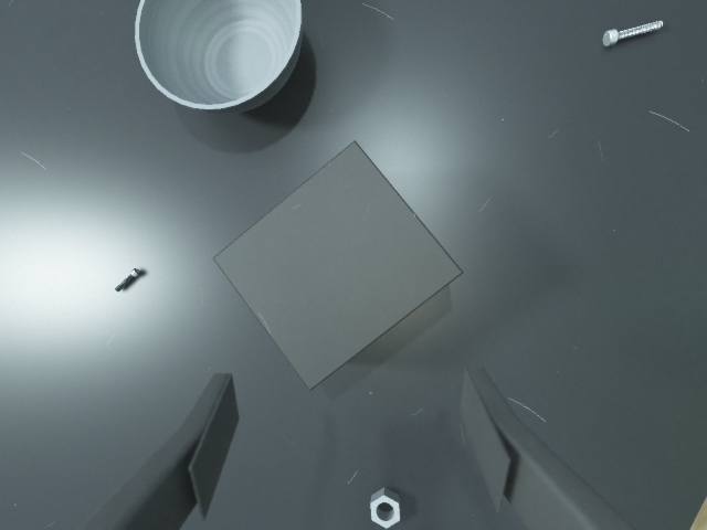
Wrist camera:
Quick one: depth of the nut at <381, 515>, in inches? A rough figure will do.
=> 10 inches
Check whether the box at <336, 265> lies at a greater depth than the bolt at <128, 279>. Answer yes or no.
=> no
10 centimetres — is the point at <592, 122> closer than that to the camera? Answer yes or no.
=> no
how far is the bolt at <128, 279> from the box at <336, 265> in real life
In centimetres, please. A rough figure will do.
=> 19 centimetres
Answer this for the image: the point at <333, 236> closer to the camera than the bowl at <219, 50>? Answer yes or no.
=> yes
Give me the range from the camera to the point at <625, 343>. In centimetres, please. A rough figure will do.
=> 25 centimetres
